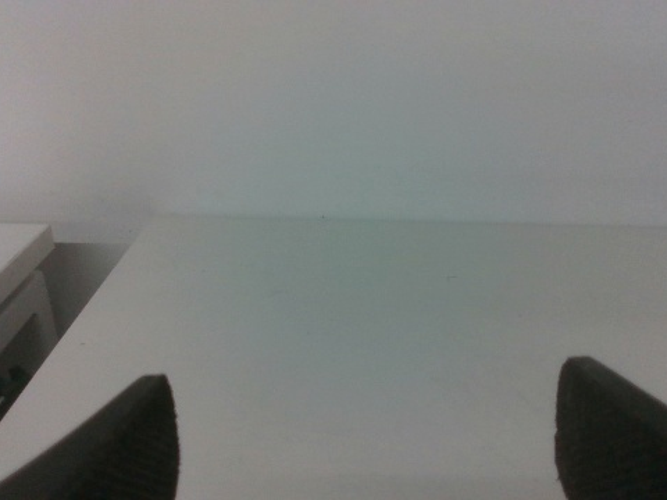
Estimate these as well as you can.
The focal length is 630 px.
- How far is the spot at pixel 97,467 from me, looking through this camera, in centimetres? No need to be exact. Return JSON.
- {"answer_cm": 9}
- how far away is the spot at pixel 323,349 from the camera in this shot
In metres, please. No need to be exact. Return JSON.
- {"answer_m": 0.45}
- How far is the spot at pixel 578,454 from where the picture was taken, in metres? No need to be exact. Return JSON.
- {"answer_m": 0.11}
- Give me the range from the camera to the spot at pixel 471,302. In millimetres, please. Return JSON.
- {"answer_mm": 512}
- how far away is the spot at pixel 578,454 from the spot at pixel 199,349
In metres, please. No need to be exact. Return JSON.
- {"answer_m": 0.38}
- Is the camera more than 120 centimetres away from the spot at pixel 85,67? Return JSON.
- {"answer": false}
